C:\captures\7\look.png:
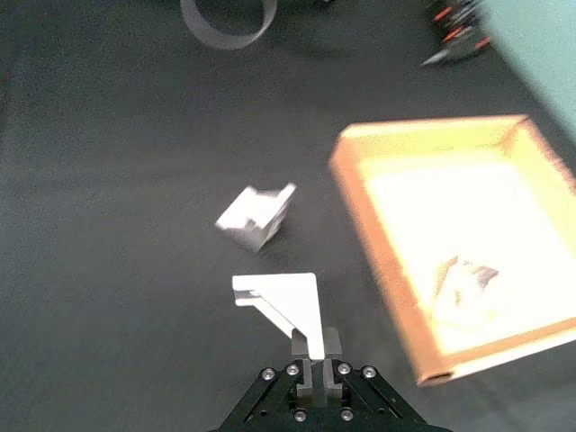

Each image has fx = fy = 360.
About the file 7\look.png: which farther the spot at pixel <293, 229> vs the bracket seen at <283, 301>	The spot at pixel <293, 229>
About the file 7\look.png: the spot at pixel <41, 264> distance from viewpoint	23.5 cm
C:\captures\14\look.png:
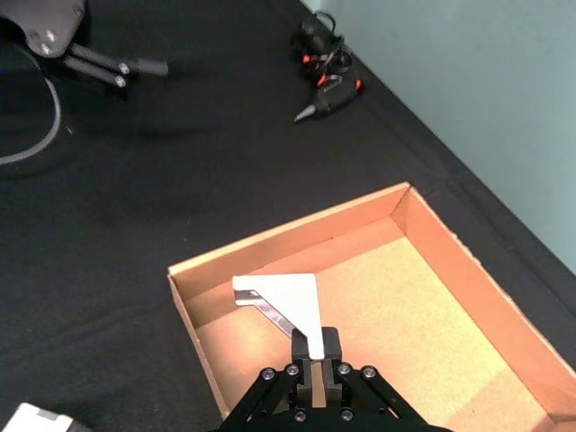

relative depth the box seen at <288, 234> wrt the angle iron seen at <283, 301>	9.5 cm
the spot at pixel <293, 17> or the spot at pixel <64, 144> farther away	The spot at pixel <293, 17>
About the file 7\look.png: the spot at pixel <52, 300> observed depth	22.5 cm
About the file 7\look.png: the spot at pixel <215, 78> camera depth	35.8 cm
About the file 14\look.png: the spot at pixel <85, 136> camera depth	30.8 cm
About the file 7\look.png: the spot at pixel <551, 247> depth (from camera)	32.8 cm
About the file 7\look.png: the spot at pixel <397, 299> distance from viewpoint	25.6 cm
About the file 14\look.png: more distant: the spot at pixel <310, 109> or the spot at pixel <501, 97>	The spot at pixel <501, 97>
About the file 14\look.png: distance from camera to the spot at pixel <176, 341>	22.4 cm
